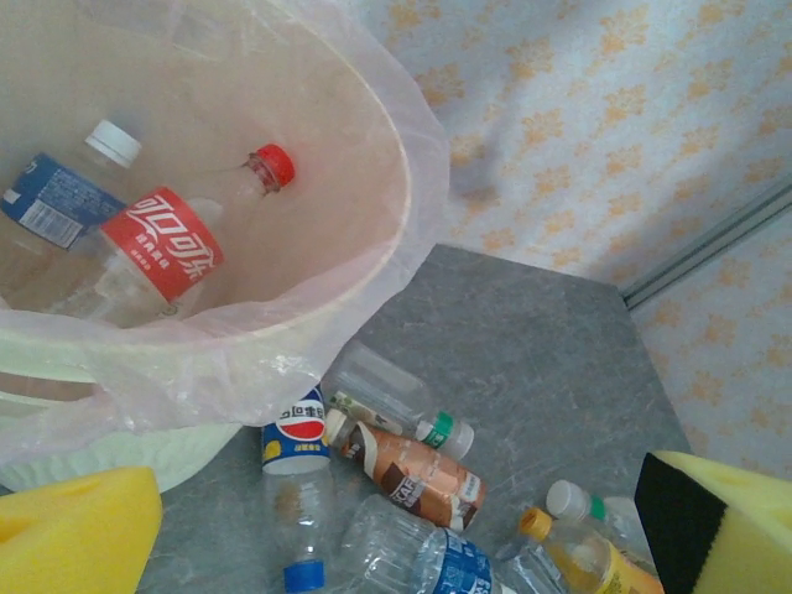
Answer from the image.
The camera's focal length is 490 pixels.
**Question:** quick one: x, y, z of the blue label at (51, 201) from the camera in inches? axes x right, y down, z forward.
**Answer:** (-8.6, -2.5, 12.3)

